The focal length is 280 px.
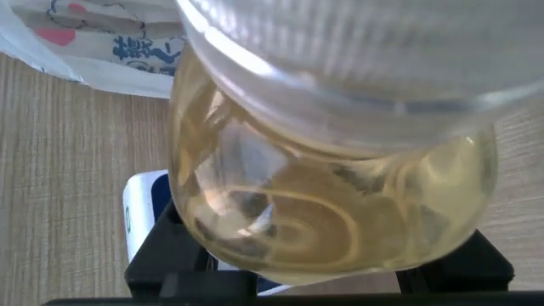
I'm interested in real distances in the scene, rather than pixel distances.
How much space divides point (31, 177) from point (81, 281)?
8.2cm

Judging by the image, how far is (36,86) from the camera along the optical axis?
217 millimetres

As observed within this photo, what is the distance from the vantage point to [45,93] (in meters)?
0.22

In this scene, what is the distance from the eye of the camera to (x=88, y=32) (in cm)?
23.8

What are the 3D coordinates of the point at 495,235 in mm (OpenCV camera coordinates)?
(242, 92, 298)

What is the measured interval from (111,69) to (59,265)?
13.8cm

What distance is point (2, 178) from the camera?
188 millimetres

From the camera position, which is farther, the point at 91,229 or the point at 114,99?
the point at 114,99

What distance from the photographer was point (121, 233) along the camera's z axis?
20.8 cm

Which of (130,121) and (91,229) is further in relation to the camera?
(130,121)

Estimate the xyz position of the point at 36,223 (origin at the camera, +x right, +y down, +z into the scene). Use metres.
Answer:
(-0.161, 0.049, 0.188)

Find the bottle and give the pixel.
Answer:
[331, 170]

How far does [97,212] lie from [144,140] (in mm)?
68

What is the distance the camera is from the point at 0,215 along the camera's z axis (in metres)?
0.18

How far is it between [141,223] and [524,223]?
1.154 feet

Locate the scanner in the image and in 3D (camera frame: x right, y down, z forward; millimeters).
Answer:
(139, 216), at (-82, 40, 171)

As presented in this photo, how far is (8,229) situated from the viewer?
0.18 metres

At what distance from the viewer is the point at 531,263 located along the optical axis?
273 millimetres

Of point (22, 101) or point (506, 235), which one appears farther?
point (506, 235)
